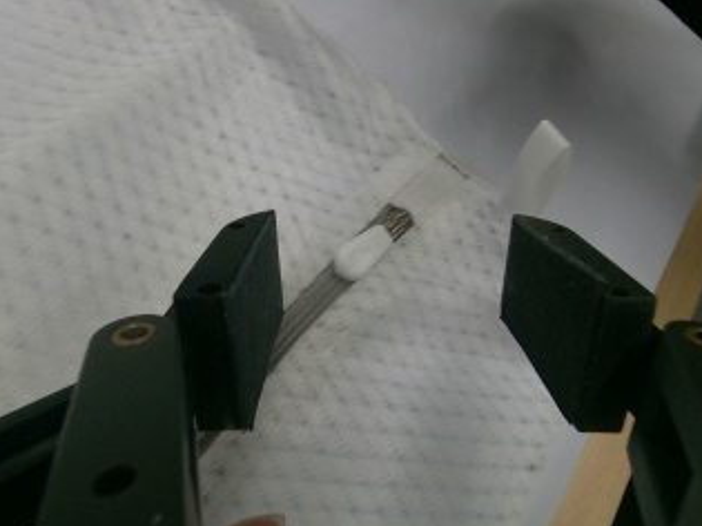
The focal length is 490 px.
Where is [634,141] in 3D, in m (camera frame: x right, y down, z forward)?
(0.123, -0.053, 0.206)

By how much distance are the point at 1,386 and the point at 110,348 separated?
61 mm

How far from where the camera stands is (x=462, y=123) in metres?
0.182

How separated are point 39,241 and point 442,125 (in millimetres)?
134

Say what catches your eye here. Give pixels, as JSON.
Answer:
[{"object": "mesh bag", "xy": [56, 139]}]

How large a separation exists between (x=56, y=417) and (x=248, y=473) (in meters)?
0.062

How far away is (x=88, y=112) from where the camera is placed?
0.457 ft

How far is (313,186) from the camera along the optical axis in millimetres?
154

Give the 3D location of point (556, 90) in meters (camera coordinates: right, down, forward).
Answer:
(0.088, -0.074, 0.204)

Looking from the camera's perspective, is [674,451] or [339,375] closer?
[674,451]

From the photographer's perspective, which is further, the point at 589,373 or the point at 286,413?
the point at 286,413

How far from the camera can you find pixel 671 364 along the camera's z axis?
6.8 cm

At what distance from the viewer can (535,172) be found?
13.9 centimetres

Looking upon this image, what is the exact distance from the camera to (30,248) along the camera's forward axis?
12.2 cm

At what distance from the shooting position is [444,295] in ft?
0.489

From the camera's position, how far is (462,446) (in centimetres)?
13.6

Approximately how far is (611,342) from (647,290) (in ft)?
0.033

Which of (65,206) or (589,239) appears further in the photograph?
(589,239)
